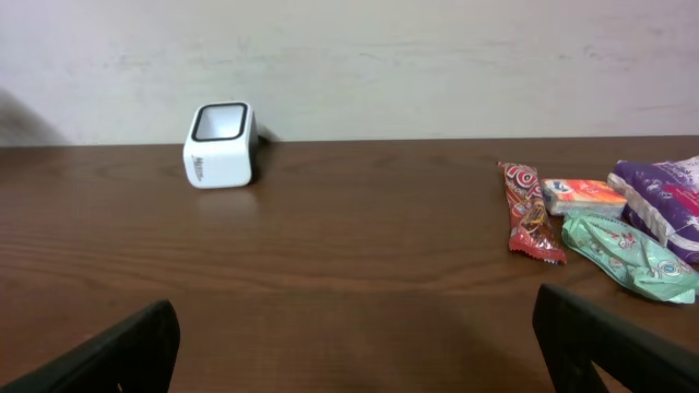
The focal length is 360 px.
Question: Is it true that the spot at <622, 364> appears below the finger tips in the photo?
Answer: Yes.

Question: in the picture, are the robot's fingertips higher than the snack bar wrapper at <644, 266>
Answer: No.

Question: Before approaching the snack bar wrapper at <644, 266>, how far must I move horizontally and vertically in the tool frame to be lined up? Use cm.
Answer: You'd move 24.6 cm to the right and 10.3 cm down.

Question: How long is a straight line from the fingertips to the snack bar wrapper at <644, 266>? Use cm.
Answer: My estimate: 31.6 cm.

